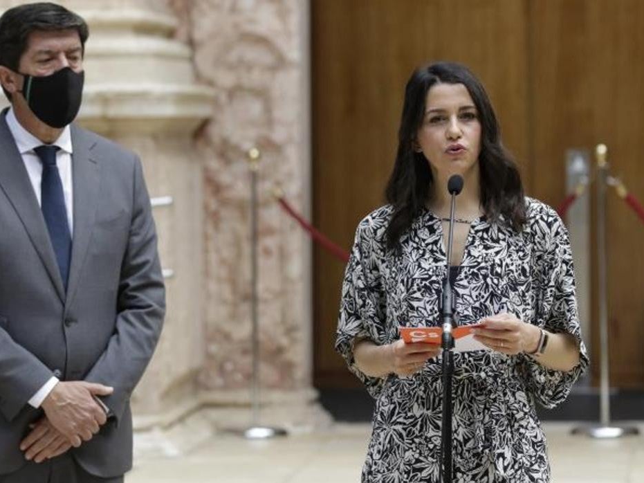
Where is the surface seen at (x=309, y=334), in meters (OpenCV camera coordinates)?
(-0.07, 0.53, 20.22)

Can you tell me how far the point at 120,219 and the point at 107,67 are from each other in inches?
334

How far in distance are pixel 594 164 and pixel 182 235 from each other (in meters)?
3.34

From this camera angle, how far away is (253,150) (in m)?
19.0

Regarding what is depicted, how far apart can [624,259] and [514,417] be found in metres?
12.9

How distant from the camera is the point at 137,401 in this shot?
17851mm

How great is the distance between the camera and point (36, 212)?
9.27 metres

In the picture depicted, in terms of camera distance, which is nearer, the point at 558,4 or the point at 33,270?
the point at 33,270

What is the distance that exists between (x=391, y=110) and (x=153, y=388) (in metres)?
4.07

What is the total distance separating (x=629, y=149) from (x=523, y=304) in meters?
12.8

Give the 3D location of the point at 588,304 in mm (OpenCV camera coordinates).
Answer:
(1592, 378, 21126)

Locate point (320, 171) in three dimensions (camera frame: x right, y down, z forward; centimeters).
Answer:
(-1, -43, 2169)

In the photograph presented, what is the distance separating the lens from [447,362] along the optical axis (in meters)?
7.78

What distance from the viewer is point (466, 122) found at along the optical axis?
8.53 metres

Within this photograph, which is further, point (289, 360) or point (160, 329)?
point (289, 360)

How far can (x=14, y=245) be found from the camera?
30.1 ft

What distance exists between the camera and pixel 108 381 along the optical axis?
9261 mm

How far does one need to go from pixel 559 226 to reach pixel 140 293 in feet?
4.90

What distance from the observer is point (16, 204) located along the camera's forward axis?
9243 mm

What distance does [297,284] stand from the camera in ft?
64.0

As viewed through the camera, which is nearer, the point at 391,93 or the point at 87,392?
the point at 87,392
